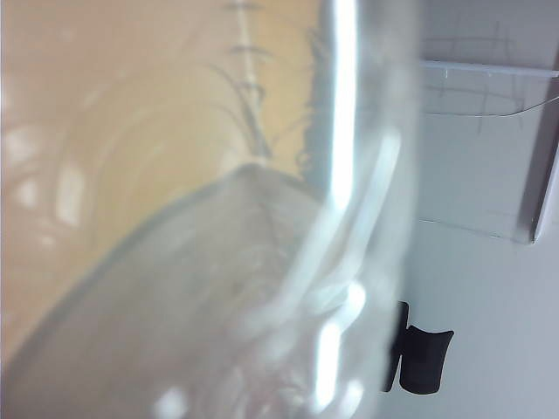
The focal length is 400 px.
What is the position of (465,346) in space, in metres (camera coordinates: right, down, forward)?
(0.762, 0.580, 1.678)

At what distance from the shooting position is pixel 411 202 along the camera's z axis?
1667 mm

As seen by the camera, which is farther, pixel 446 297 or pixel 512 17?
pixel 446 297

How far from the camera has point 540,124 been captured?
1477mm

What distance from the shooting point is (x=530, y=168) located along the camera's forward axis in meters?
1.509

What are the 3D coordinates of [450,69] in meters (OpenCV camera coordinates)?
(0.643, -0.539, 1.548)

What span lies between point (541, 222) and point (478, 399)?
795 mm

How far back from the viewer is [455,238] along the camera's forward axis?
1.633 m

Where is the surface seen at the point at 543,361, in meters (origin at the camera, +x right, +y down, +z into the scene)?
(1.036, 0.614, 1.588)

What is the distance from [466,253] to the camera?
5.338 feet

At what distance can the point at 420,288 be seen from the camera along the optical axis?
170.6 centimetres

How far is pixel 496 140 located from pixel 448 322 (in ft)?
2.530

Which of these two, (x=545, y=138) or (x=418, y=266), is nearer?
(x=545, y=138)

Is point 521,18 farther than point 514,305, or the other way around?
point 514,305

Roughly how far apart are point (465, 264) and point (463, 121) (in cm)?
57.4

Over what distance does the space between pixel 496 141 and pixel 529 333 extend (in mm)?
773

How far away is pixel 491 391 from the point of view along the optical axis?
5.485 feet

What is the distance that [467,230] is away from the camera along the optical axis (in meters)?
1.614

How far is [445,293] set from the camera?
5.504ft

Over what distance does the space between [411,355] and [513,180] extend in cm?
77.2

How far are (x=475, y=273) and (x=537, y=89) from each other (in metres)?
0.738
